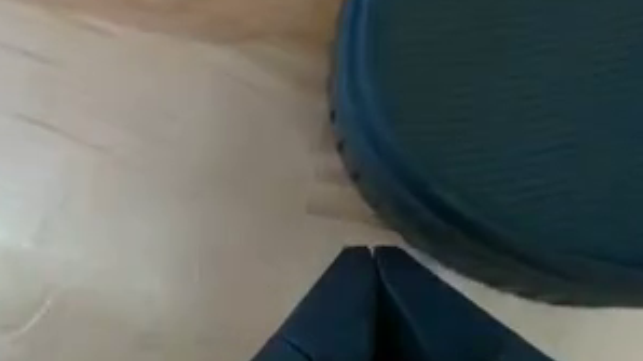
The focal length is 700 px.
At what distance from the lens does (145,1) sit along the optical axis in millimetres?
132

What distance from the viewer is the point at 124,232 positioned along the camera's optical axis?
0.128 meters

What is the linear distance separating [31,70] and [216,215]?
0.146 ft

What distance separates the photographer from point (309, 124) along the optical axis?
0.435ft

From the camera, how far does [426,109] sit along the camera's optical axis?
10.2 cm

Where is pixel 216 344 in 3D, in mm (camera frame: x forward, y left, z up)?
(127, 19, -30)

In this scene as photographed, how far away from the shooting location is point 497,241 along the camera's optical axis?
0.340 feet

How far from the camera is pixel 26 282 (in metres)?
0.126

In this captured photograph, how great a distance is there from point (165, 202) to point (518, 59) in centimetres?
6.7

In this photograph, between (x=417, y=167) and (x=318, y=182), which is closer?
(x=417, y=167)

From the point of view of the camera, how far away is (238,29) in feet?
0.437

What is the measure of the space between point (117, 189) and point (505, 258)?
70mm

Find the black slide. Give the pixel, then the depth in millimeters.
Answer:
(603,3), 108 millimeters

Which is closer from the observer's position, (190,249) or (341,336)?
(341,336)

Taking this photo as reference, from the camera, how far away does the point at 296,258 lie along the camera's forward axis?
130 millimetres

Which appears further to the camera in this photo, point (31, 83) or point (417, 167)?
point (31, 83)

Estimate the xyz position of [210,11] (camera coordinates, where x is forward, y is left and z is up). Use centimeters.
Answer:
(13.3, 2.1, 3.3)

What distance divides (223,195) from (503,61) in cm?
5.6
